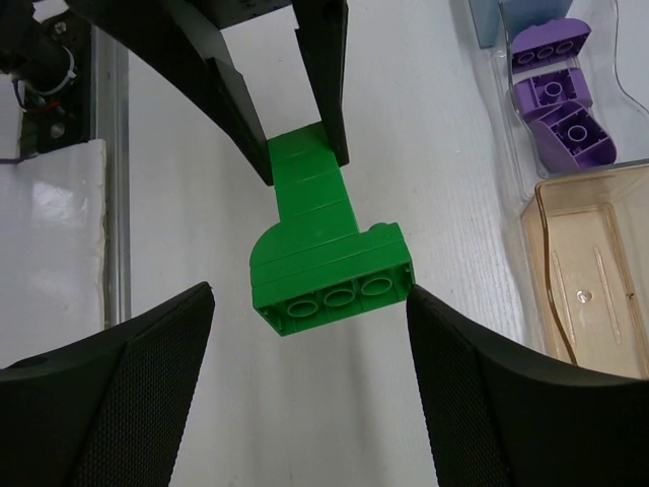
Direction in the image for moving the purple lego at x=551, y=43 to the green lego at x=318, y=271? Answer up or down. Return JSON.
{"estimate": "down"}

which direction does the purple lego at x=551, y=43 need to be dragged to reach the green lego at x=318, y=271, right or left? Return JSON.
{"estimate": "left"}

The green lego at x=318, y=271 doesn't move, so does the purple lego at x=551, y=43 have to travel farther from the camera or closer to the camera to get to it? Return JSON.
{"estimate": "closer"}

